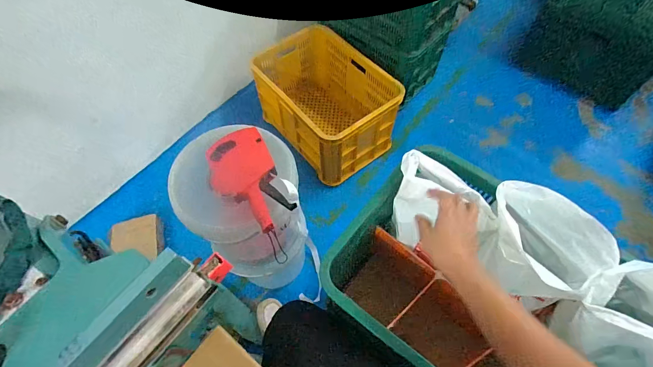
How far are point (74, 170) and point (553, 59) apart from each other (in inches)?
76.44

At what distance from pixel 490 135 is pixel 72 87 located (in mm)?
1508

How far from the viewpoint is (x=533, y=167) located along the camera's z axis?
1.341m

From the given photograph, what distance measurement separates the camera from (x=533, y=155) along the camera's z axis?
1337 millimetres

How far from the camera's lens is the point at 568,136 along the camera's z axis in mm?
1367

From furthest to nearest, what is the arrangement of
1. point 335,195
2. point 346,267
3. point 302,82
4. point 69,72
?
point 302,82 → point 335,195 → point 69,72 → point 346,267

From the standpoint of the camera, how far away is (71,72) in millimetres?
968

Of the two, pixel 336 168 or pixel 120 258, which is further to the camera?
pixel 336 168

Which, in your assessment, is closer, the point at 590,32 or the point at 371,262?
the point at 371,262

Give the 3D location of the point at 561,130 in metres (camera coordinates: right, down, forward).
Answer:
(0.953, -0.214, 1.338)

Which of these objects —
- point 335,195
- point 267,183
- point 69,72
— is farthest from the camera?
point 335,195

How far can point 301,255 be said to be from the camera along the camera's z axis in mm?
1099

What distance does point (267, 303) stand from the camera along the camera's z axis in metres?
0.985

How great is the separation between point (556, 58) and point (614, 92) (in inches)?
10.85

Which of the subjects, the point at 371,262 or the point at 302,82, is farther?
the point at 302,82

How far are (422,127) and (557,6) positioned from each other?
2.523ft

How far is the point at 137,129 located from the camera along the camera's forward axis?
3.877ft

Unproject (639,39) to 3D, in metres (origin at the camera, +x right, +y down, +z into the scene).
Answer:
(1.175, -0.540, 1.238)

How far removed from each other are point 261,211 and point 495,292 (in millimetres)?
396

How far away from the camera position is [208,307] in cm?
101.0

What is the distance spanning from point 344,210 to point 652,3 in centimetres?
133.4

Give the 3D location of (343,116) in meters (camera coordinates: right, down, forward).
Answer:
(0.074, -0.300, 1.471)

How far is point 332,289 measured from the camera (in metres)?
0.540
